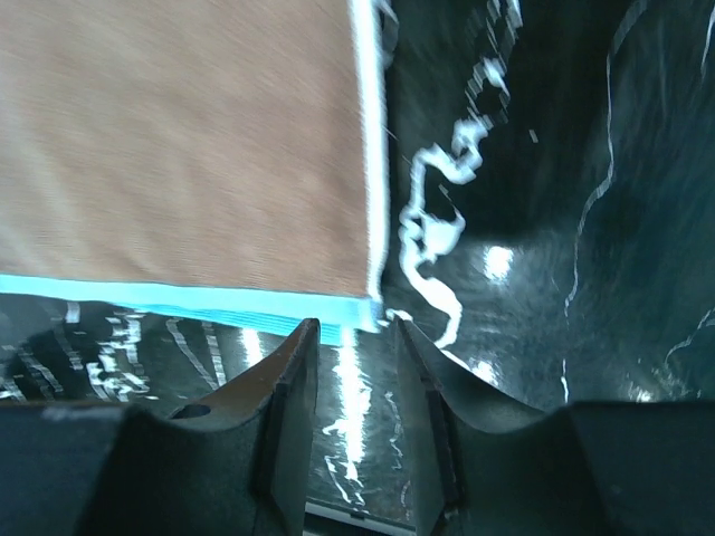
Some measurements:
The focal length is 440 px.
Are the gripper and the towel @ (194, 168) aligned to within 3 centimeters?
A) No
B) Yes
A) No
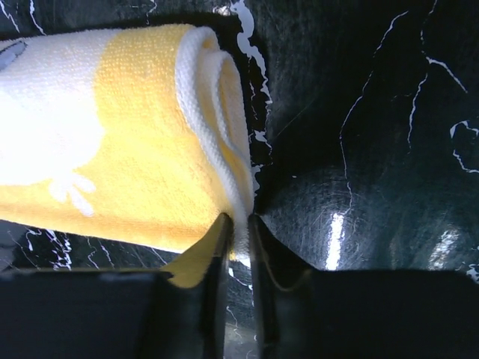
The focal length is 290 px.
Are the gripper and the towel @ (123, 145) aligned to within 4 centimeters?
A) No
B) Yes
A) No
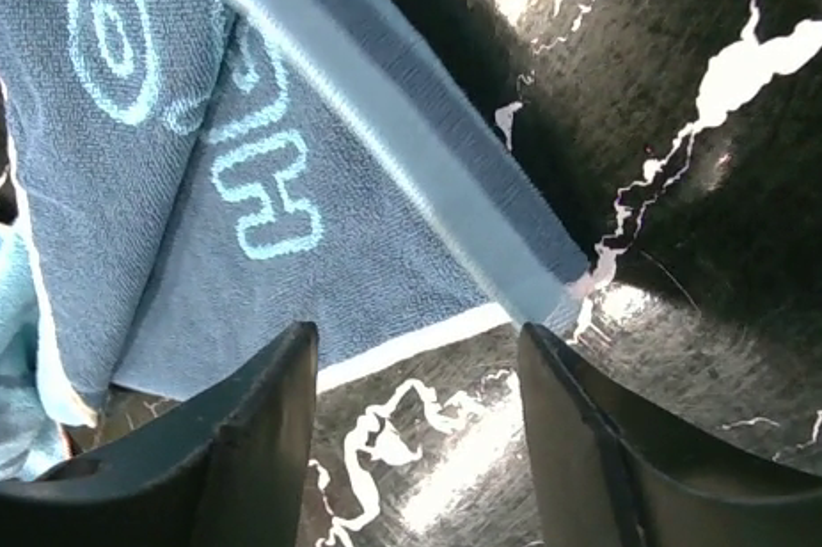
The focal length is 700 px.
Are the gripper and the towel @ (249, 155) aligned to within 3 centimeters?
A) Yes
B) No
B) No
